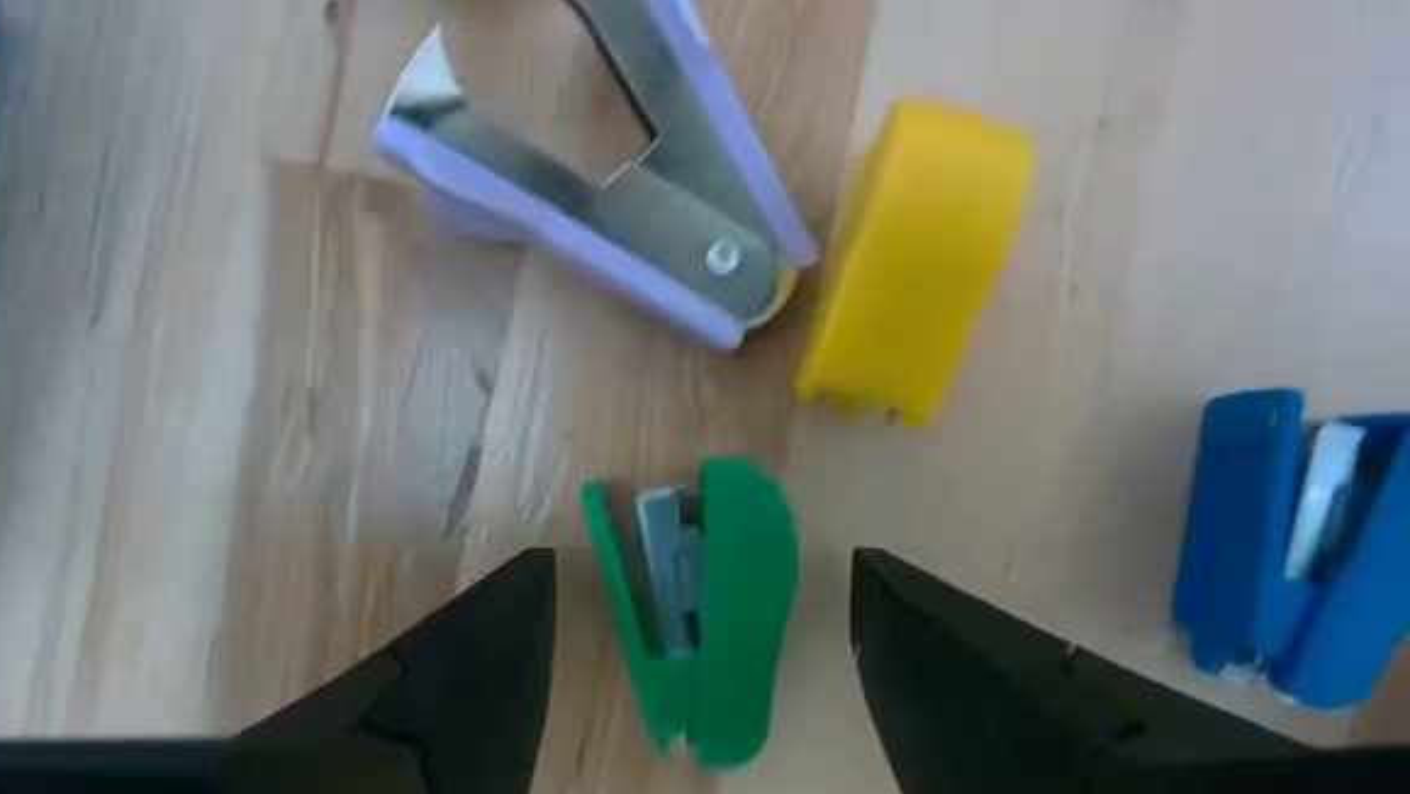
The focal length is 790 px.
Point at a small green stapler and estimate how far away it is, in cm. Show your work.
Location: (705, 585)
Edge pixels: (683, 487), (739, 764)
Size in the image = √((739 − 683)² + (764 − 487)²) = 283 px
True size ≈ 3.5 cm
Depth = focal length × true size ÷ size in the image = 790 × 3.5 ÷ 283 = 9.8 cm
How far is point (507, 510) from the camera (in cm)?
11.4
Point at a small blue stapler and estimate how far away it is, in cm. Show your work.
Location: (1294, 573)
Edge pixels: (1279, 689), (1322, 422)
Size in the image = √((1322 − 1279)² + (689 − 422)²) = 270 px
True size ≈ 3.5 cm
Depth = focal length × true size ÷ size in the image = 790 × 3.5 ÷ 270 = 10.2 cm
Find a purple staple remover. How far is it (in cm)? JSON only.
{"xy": [687, 232], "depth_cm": 10.1}
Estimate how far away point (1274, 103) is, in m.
0.114
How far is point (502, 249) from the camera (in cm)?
11.5
